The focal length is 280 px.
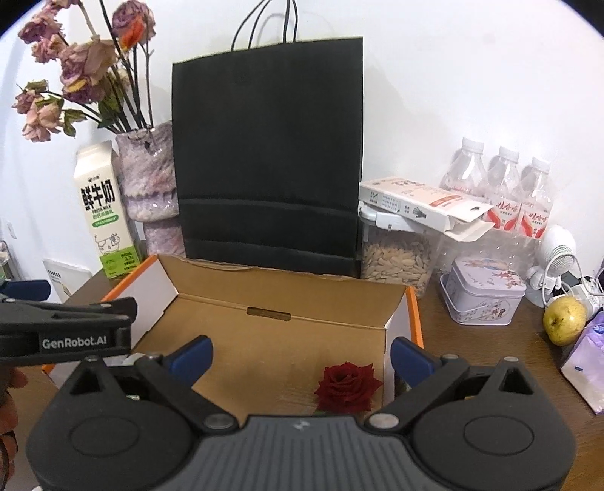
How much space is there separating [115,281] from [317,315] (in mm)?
367

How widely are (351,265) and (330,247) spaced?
0.037 metres

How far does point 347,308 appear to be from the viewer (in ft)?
1.066

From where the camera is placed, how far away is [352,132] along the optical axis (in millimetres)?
267

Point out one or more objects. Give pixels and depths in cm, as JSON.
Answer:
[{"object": "box", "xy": [211, 280], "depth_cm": 35.3}, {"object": "rose", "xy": [348, 386], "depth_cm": 23.2}]

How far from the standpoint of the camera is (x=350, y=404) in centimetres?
22.4

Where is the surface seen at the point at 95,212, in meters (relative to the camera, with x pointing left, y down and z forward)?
(0.344, -0.099, 0.365)

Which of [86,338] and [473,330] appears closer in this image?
[86,338]

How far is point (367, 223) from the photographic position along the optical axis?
1.083ft

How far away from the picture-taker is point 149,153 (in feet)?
1.107

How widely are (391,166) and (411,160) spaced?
1.31 inches

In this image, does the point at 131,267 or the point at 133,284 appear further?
the point at 131,267

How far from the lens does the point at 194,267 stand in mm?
350

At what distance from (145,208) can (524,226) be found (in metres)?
0.583

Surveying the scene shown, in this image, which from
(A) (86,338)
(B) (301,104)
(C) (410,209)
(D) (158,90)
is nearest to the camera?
(A) (86,338)

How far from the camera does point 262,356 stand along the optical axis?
11.95 inches

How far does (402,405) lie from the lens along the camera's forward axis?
0.062 metres

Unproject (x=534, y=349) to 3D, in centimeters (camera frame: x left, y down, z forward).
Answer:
(-32.1, 10.7, 27.9)
